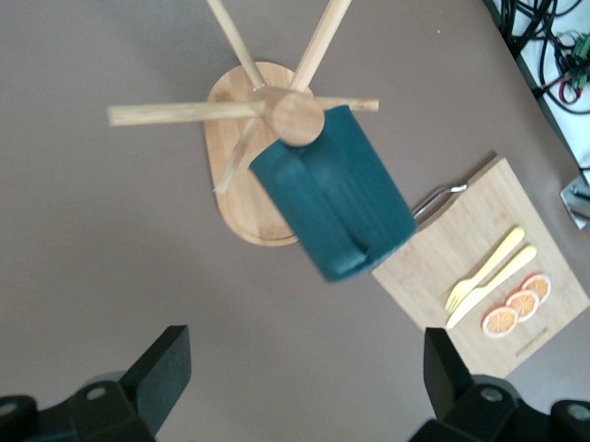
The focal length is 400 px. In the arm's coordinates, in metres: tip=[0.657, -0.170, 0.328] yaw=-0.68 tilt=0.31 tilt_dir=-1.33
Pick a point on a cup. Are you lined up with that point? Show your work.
Cup: at (328, 196)
Where the gripper would land: (253, 182)
Offset right in the picture ~ 0.030 m
Offset up in the picture ~ 0.044 m (measured parallel to the ground, though from here the point appears below the landing spot)
Picture right, in the arm's axes = (cos(yaw), sin(yaw)) = (cos(-0.68), sin(-0.68)) = (0.778, -0.629)
Picture up, in the arm's axes = (-sin(yaw), cos(yaw)) = (0.629, 0.778)
Move = offset right * picture right + offset up * picture up = 0.030 * (0.778, -0.629) + 0.044 * (0.629, 0.778) = (0.051, 0.015) m
New position = tip + move = (0.657, -0.170) + (0.051, 0.015) = (0.708, -0.155) m
Length of the move = sqrt(0.051**2 + 0.015**2) = 0.053 m
Lined up (within 0.02 m)? 0.053 >= 0.02, so no
